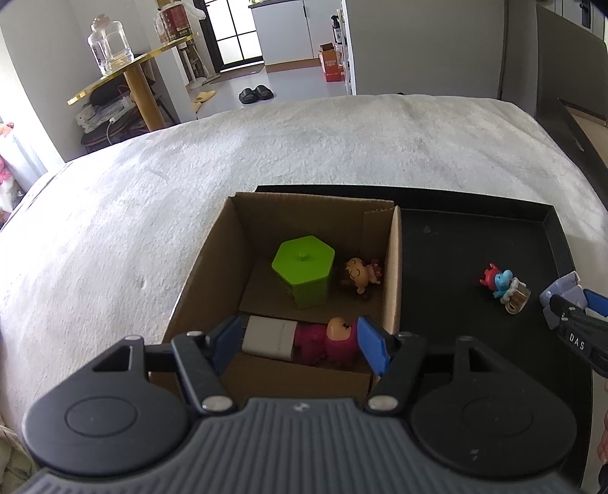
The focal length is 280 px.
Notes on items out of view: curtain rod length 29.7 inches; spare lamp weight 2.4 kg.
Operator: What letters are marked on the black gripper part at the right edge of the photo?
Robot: DAS
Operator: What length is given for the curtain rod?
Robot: 29.7 inches
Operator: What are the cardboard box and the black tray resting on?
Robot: A whitish, fabric-covered surface
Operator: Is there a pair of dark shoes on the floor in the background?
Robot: Yes, there is.
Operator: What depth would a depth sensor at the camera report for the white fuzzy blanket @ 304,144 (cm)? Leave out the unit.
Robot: 50.5
